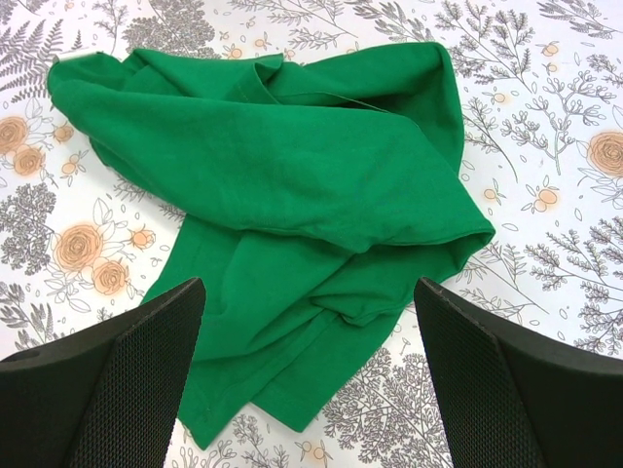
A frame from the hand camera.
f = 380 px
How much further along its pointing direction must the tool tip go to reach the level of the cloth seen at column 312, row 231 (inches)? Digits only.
2.8

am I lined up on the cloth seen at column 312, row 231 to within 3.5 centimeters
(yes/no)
no

